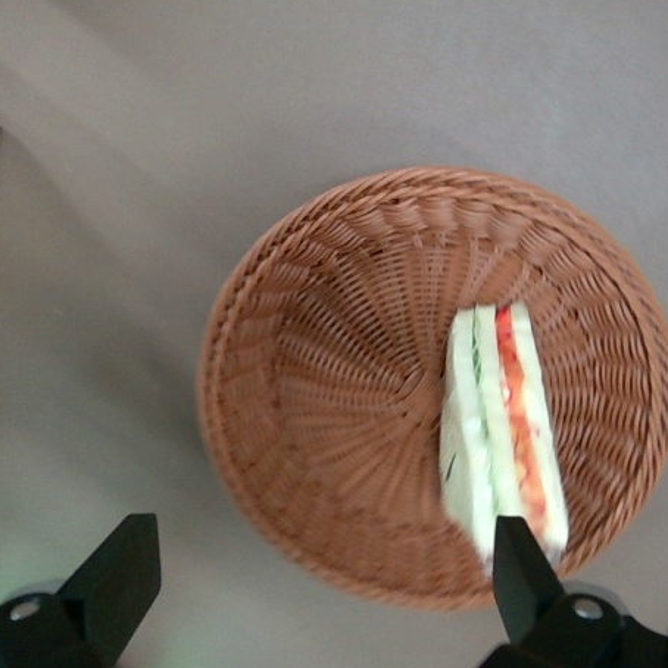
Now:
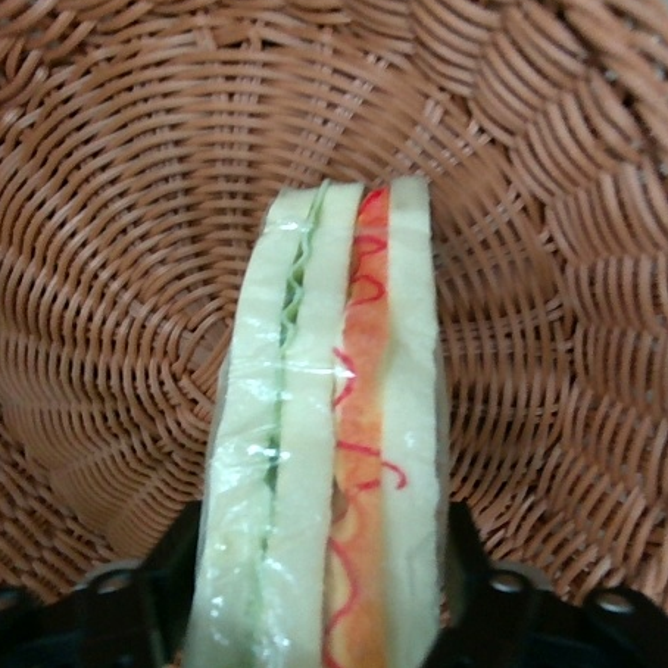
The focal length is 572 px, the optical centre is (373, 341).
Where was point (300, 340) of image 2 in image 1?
[485, 379]
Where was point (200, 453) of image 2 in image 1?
[404, 441]
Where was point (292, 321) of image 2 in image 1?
[478, 371]
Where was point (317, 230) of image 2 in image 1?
[479, 329]
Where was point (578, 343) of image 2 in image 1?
[598, 372]
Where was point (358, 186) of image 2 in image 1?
[492, 307]
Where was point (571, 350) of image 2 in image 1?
[594, 376]
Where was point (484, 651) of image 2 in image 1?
on the gripper
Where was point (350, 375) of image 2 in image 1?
[510, 392]
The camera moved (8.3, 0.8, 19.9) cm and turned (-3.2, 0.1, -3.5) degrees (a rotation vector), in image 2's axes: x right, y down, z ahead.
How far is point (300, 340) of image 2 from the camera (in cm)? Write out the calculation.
Match in image 1: (485, 379)
Lens distortion: small
Without the rotation = (485, 379) rotated by (3.2, -0.1, 3.5) degrees = (482, 354)
Disparity in x = 482 - 300 = 182 px
Pixels from centre = 482 - 373 = 109 px
Depth = (focal length × move right - pixels from centre × move ahead) / disparity = (572 × 8.3 - 109 × 19.9) / 182 = (4747.6 - 2169.1) / 182 = 2578.5 / 182 = 14.2 cm
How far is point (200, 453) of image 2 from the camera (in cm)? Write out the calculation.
Match in image 1: (404, 441)
Lens distortion: small
Without the rotation = (404, 441) rotated by (3.2, -0.1, 3.5) degrees = (398, 410)
Disparity in x = 398 - 200 = 198 px
Pixels from centre = 398 - 373 = 25 px
Depth = (focal length × move right - pixels from centre × move ahead) / disparity = (572 × 8.3 - 25 × 19.9) / 198 = (4747.6 - 497.5) / 198 = 4250.1 / 198 = 21.5 cm
